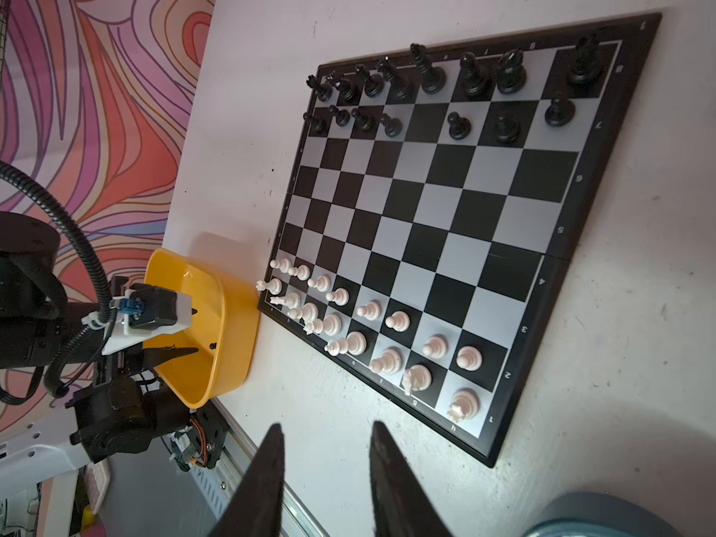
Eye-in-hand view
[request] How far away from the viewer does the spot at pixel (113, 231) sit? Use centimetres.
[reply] 56.0cm.
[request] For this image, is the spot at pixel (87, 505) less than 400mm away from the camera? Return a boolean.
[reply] False
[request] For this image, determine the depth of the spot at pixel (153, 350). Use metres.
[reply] 0.307m.
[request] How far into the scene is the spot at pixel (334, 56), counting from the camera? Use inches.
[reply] 14.2in.
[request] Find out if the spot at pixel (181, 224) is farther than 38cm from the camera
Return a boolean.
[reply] True
